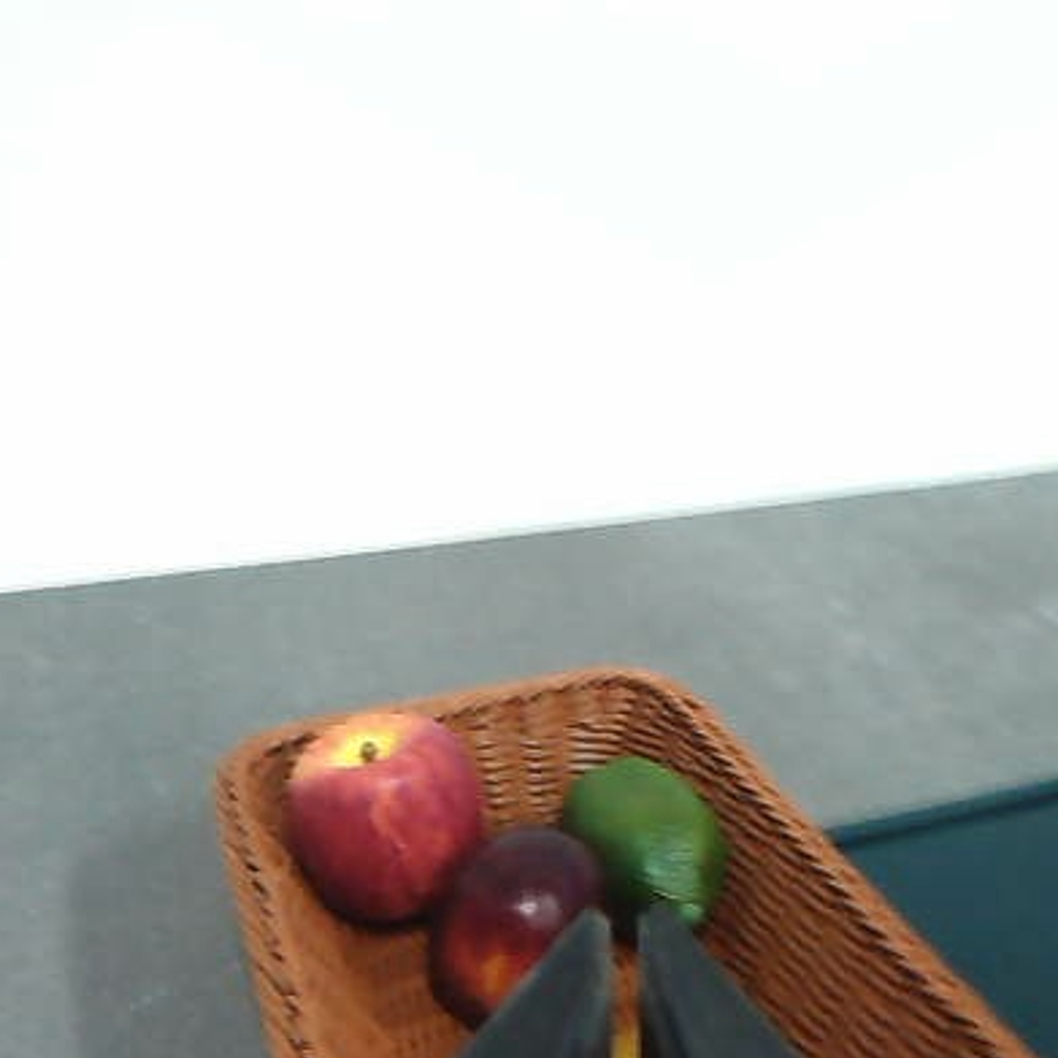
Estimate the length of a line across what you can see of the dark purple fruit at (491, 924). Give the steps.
Real size ≈ 6.7 cm
Opposite edges: (433, 987), (572, 839)
Size in the image = √((572 - 433)² + (987 - 839)²) = 203 px
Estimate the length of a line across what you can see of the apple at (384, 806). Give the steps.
Real size ≈ 7.5 cm
Opposite edges: (319, 894), (446, 725)
Size in the image = √((446 - 319)² + (894 - 725)²) = 211 px
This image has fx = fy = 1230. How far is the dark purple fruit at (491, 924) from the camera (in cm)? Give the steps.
Distance from the camera = focal length · real size / size in the image = 1230 · 6.7 / 203 = 40.6 cm
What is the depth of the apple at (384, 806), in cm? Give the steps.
Distance from the camera = focal length · real size / size in the image = 1230 · 7.5 / 211 = 43.7 cm
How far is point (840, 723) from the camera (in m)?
0.624
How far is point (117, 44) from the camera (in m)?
0.610
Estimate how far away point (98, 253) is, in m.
0.651
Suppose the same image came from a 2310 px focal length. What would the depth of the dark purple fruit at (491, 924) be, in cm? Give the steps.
Distance from the camera = focal length · real size / size in the image = 2310 · 6.7 / 203 = 76.2 cm
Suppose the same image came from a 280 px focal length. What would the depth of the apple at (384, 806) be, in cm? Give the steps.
Distance from the camera = focal length · real size / size in the image = 280 · 7.5 / 211 = 10.0 cm
